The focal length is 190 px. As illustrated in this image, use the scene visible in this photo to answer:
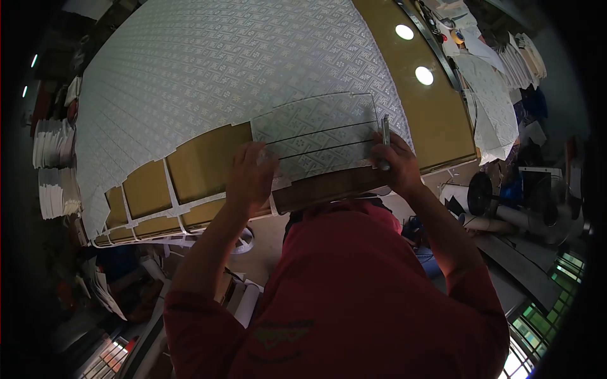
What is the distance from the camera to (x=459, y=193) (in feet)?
3.93

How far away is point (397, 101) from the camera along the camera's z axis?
0.38 metres

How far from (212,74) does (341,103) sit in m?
0.34

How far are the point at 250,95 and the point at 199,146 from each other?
181mm

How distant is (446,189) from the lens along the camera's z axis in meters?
1.22

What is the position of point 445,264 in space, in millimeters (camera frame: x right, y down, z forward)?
(301, 166, 294)

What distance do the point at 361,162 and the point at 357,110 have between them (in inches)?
4.53

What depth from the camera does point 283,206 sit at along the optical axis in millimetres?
441

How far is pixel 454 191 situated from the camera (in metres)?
1.21

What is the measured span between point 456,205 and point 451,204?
7.2 centimetres

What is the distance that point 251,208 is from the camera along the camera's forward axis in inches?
14.08

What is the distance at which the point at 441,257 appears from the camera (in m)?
0.30

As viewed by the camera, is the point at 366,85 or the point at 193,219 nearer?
the point at 366,85

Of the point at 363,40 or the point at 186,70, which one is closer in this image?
the point at 363,40

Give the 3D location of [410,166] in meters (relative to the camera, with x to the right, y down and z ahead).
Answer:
(0.211, -0.035, 0.328)

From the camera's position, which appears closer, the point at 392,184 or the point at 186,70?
the point at 392,184

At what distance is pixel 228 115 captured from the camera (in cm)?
41.6

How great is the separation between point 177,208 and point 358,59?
1.973 feet

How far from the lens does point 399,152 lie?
0.33 meters

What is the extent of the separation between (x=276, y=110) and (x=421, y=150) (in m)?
0.36

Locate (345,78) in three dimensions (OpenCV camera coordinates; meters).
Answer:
(0.101, -0.242, 0.384)
